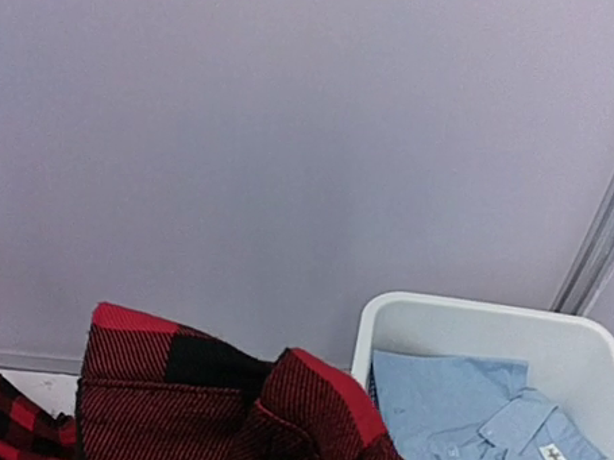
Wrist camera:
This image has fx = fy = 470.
Query: Give the depth of point (584, 430) relative to the camera. I need it in inches. Digits only.
Result: 15.8
Query: In this picture, how far from the camera is point (540, 4)? I need it in inches. Digits only.
Result: 12.2
Query: How far from the camera would you say point (54, 320) is? I need it in inches. Digits only.
Result: 20.5
Query: What's the range from the camera to point (354, 196)? I need it in inches. Digits only.
Result: 16.7
Query: Estimate the true distance between point (286, 196) and point (540, 4). I need it in inches. Digits only.
Result: 10.9
